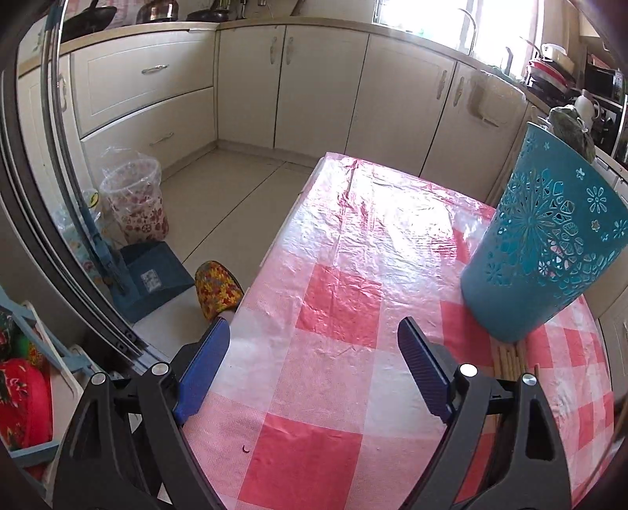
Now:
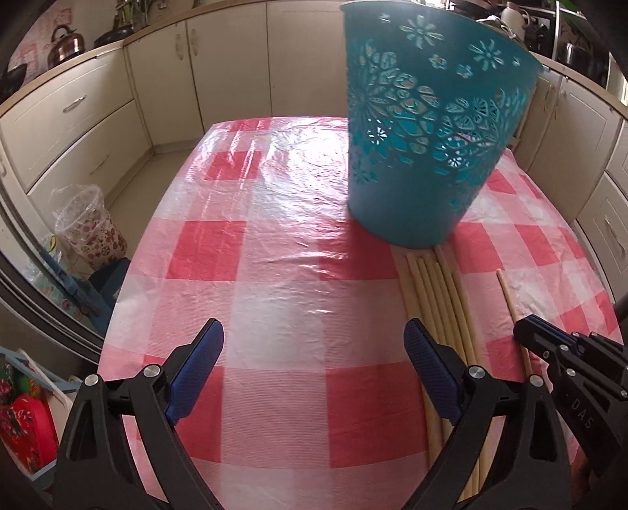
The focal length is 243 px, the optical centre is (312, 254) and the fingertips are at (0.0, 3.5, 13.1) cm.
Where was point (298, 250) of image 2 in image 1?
[428, 328]
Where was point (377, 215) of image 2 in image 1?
[492, 310]
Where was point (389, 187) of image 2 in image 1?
[516, 295]
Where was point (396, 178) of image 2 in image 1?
[525, 291]
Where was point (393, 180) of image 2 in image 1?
[522, 291]
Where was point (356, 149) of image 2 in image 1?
[502, 255]
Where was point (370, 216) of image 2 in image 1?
[484, 309]
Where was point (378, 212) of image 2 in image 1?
[494, 309]
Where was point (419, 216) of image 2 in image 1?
[524, 321]
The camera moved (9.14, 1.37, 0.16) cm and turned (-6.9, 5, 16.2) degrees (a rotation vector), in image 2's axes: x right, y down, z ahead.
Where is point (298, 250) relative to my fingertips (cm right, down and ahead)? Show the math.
Same point in image 1: (428, 328)
Lens distortion: too large to triangulate
Depth ≈ 17.0 cm
Right of the camera = (x - centre x) * depth / focal length = (298 - 312) * 17.0 / 243 = -1.0 cm
Down from the camera = (y - centre y) * depth / focal length = (250 - 254) * 17.0 / 243 = -0.3 cm
Offset = (right, down, depth) - fingertips = (-1.0, -0.3, 17.0) - (0.0, 3.5, 13.1) = (-1.0, -3.8, 3.9) cm
Between the fingers? no
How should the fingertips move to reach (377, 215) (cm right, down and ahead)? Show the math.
Same point in image 1: (492, 310)
Lens distortion: too large to triangulate
Depth ≈ 16.5 cm
Right of the camera ≈ 4.6 cm
Down from the camera ≈ -2.8 cm
Offset = (right, down, depth) - fingertips = (4.6, -2.8, 16.5) - (0.0, 3.5, 13.1) = (4.6, -6.3, 3.4) cm
Between the fingers? no
